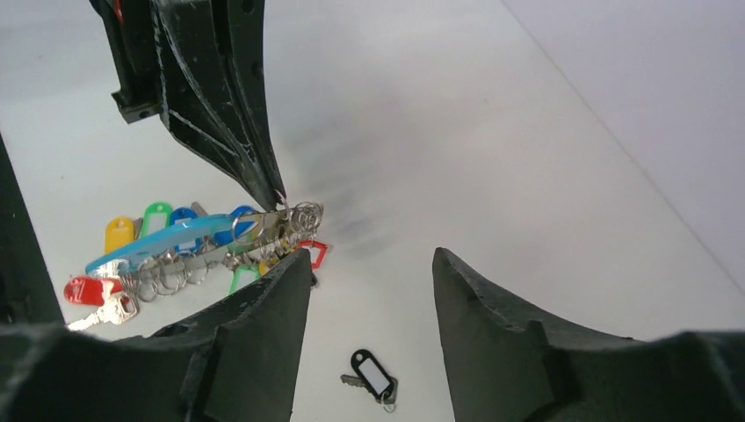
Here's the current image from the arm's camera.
Operator: Which is horizontally closer to the left edge of the image, the separate black-tagged key at (x=368, y=369) or the red key at (x=89, y=290)? Answer in JSON.
Robot: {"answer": "the red key"}
Operator: To get the yellow tag at (x=119, y=228) farther from the gripper, should someone slide it left or right in the camera image? Answer in JSON.
Robot: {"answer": "left"}
Operator: If you scanned the image starting at its right edge, which would you reach last, the separate black-tagged key at (x=368, y=369) or the red key at (x=89, y=290)? Answer in JSON.
Robot: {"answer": "the red key"}
Operator: If the image centre were the origin and the x-axis pointed left, would the yellow tag at (x=119, y=228)'s x value be positive or negative? Answer in JSON.
Robot: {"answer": "positive"}
